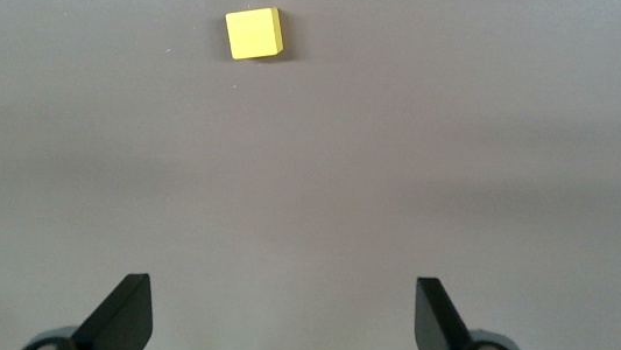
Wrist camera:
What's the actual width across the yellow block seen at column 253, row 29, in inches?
Something like 2.2 inches.
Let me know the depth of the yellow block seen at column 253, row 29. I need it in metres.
Roughly 0.480 metres from the viewpoint.
